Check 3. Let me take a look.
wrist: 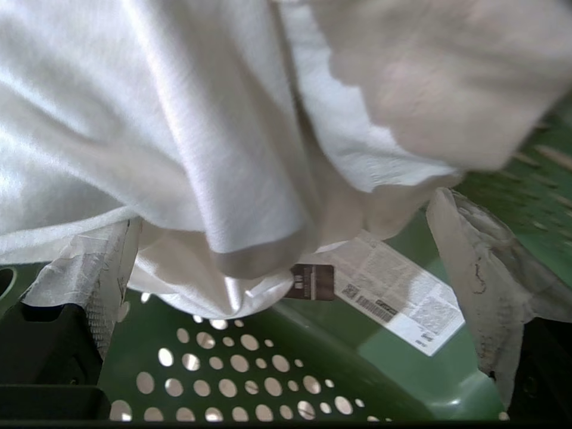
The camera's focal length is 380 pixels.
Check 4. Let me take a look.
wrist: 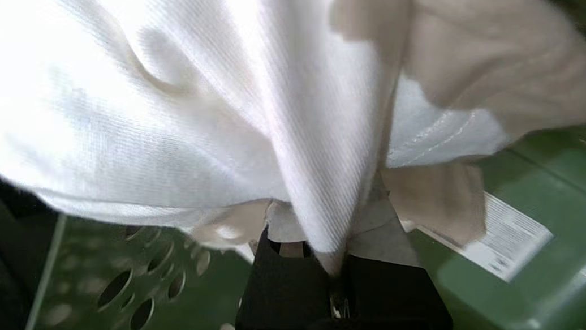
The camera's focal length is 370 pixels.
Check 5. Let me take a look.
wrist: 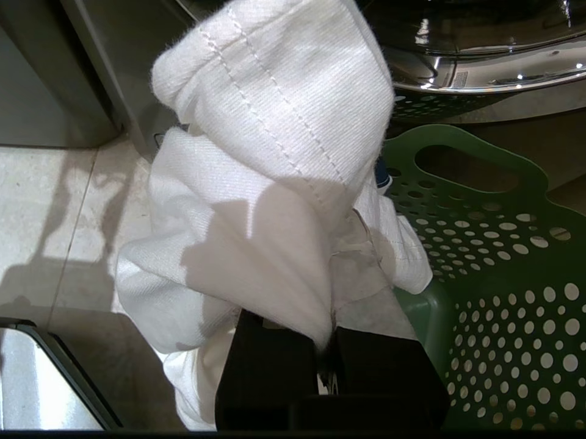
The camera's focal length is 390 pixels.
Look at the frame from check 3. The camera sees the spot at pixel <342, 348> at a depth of 0.388 m.
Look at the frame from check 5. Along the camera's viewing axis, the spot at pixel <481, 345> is 0.562 m out.
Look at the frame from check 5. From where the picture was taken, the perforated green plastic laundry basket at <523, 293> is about 0.513 m away.
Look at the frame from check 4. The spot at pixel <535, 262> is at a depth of 0.362 m.
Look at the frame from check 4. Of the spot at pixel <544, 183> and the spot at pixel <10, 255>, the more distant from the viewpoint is the spot at pixel <544, 183>.
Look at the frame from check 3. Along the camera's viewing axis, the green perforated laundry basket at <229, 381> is 0.311 m out.
